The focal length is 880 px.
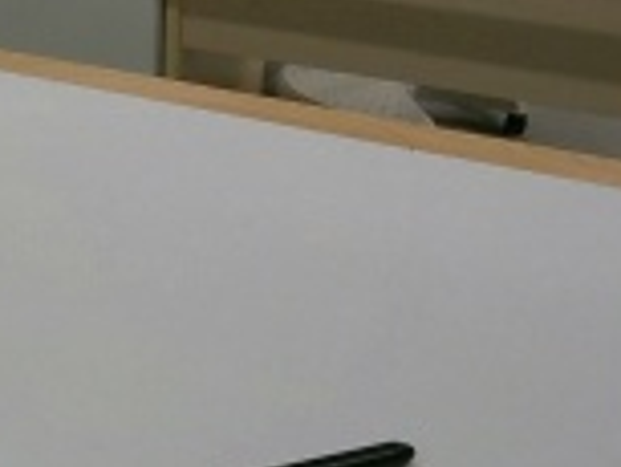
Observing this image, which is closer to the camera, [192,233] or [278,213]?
[192,233]

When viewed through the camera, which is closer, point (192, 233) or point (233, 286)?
point (233, 286)

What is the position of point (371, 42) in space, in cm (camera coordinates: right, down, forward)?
(9.4, -31.6, 148.1)

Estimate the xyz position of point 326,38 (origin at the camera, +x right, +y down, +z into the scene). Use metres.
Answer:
(0.022, -0.329, 1.499)

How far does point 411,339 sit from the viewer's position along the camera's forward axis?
29.9 centimetres

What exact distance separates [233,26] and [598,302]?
1.280m

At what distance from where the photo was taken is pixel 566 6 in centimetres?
137.6

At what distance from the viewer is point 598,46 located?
1391 millimetres

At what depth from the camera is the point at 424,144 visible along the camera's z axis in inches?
20.02

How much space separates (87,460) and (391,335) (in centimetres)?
11.4

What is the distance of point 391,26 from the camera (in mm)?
1461

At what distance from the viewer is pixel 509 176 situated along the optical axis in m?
0.429

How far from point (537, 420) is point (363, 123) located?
0.282 m

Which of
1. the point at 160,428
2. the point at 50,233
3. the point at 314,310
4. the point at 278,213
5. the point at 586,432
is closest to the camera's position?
the point at 160,428

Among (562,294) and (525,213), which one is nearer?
(562,294)

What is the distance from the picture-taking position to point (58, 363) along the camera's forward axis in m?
0.261

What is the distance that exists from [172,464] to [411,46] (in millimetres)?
1302

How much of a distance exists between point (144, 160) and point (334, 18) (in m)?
1.130

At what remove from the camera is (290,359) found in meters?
0.280

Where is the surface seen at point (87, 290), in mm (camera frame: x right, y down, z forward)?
(-78, 20, 298)

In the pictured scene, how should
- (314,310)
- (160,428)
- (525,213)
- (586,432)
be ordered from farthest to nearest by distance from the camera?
(525,213) → (314,310) → (586,432) → (160,428)

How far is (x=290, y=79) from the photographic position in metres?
2.077

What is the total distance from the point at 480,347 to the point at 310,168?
0.140m
